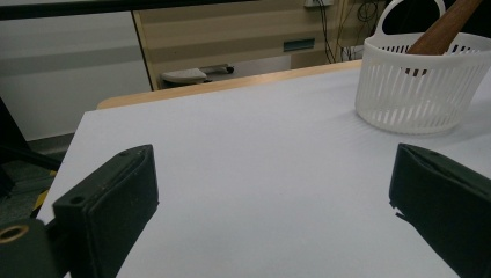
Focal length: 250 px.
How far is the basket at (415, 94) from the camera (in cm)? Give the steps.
Actual size ≈ 12.6 cm
Opposite edges: (364, 52), (470, 99)
Size in the image = √((470 - 364)² + (99 - 52)²) = 116 px
Depth = focal length × actual size / size in the image = 250 × 12.6 / 116 = 27.2 cm
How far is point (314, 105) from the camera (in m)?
0.365
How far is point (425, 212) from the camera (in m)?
0.077
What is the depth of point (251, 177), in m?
0.246
